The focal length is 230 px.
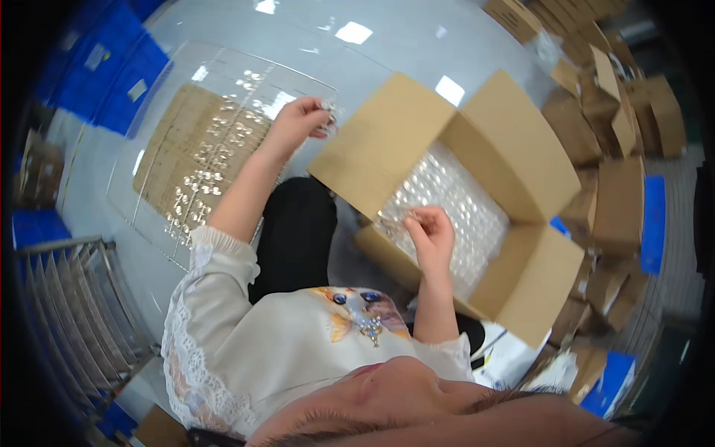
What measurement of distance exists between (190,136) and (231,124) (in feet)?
0.385

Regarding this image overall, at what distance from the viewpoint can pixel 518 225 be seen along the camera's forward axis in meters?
0.610

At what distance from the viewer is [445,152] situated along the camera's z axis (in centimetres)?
60.6

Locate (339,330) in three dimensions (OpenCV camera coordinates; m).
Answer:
(-0.031, 0.144, 0.279)

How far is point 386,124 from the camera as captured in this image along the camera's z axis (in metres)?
0.432

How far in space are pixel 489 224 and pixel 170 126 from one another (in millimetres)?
956

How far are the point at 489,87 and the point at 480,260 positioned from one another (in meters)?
0.491

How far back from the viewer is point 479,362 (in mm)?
647

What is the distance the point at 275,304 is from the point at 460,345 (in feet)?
1.129

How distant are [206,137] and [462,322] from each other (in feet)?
2.756

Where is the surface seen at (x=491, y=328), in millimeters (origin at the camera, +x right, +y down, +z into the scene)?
(441, 371, 638)

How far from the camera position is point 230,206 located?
0.985ft

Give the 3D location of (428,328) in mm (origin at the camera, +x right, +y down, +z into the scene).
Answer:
(115, 189, 360)

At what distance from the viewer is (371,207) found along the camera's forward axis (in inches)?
16.70

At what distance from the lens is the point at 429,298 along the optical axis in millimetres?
345

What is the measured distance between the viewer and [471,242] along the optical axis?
62.7cm

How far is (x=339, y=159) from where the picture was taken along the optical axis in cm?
42.9

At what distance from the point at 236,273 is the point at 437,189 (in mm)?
517
